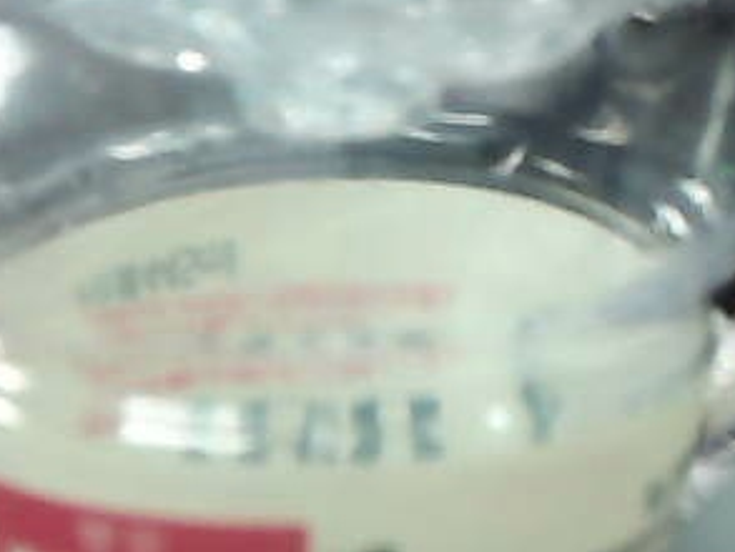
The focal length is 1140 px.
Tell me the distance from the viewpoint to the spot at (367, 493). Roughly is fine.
6 centimetres.

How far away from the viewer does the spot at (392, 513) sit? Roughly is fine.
6 centimetres.

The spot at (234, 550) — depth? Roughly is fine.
6 centimetres.

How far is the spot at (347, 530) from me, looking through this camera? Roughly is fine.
6 centimetres.

